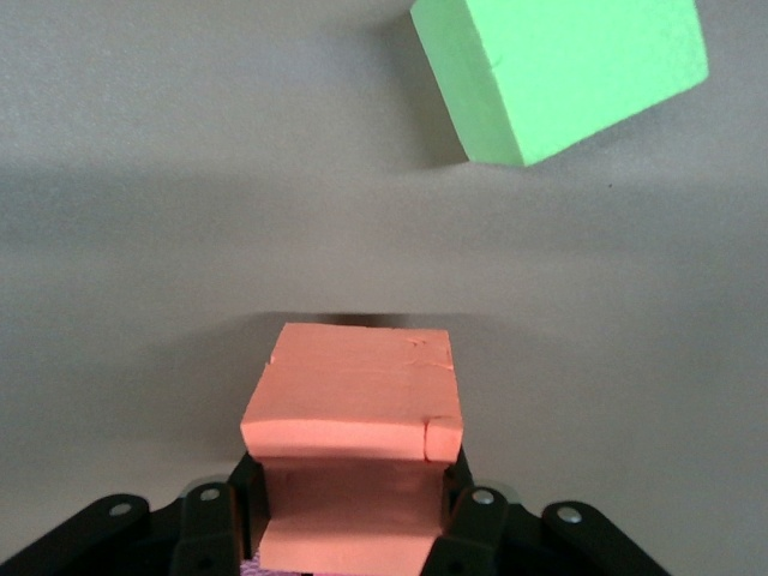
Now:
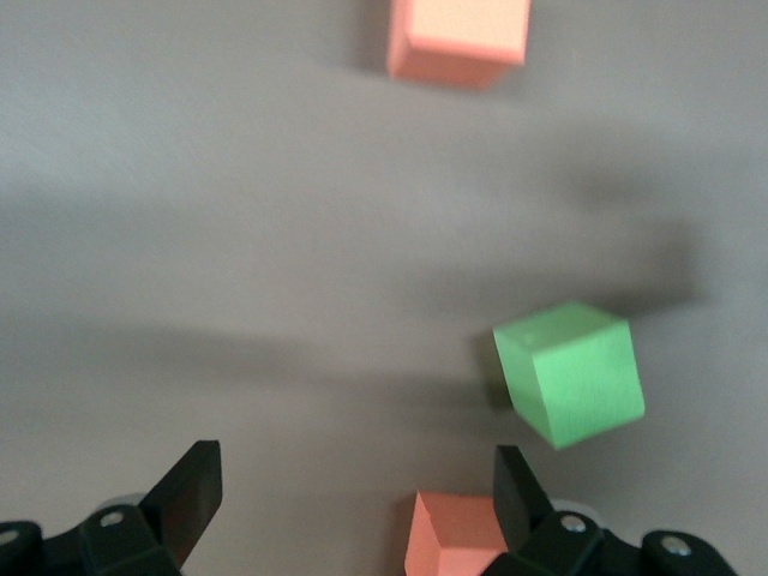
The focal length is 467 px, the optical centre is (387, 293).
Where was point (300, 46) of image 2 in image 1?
out of view
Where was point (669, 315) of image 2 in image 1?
out of view
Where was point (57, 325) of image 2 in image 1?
out of view
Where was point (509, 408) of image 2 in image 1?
[463, 164]
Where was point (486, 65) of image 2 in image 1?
out of view
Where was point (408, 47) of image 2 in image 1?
out of view
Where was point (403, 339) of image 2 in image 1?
[251, 44]
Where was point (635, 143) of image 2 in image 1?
out of view
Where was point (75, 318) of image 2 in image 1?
out of view
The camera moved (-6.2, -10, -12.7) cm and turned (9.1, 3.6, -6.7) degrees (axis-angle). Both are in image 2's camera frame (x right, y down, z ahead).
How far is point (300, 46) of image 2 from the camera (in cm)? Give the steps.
Same point in image 1: out of view, so can't triangulate
Estimated depth: about 27.0 cm
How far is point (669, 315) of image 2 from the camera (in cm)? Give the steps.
Same point in image 1: out of view, so can't triangulate
Estimated depth: about 33.2 cm
